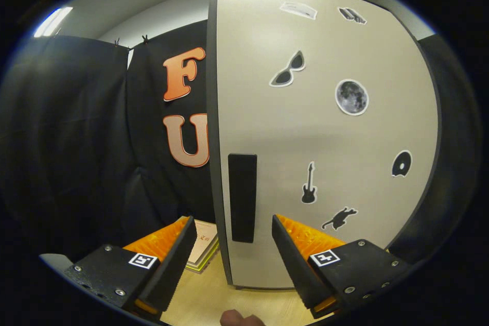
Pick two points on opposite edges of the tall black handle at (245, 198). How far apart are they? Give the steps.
Actual span ≈ 3.1 cm
Edges: (229, 198), (256, 198)
Apparent span = 256 - 229 = 27 px
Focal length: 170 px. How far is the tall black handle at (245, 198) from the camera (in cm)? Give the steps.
Depth = focal length · actual span / apparent span = 170 · 3.1 / 27 = 19.5 cm
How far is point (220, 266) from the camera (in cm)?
49.5
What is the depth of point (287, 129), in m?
0.168
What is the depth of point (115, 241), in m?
0.683
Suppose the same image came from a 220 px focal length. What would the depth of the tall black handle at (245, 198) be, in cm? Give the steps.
Depth = focal length · actual span / apparent span = 220 · 3.1 / 27 = 25.3 cm
